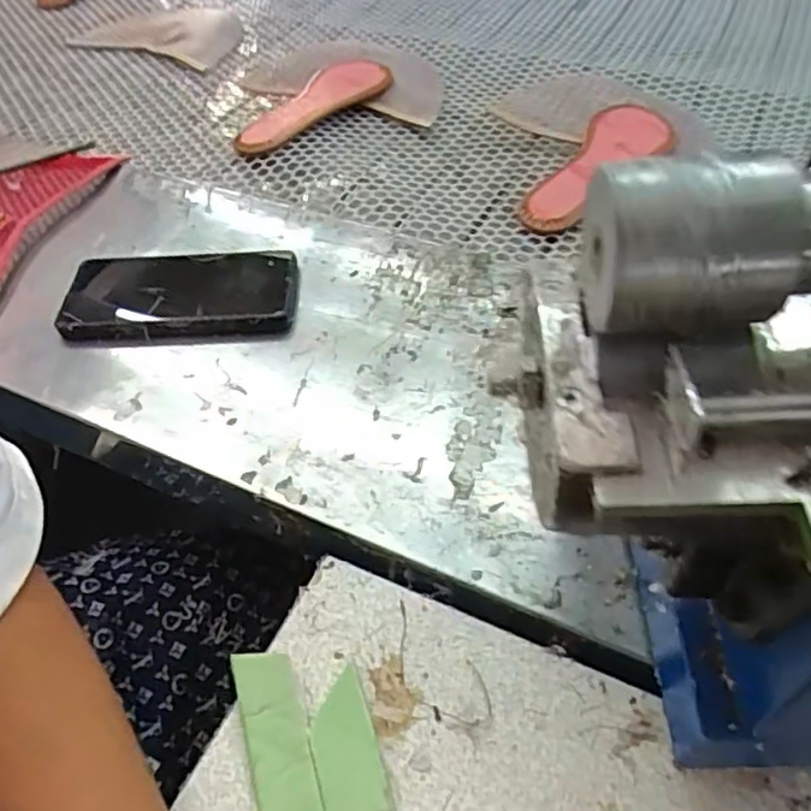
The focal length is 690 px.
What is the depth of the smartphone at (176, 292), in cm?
50.1
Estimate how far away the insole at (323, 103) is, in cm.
73.6
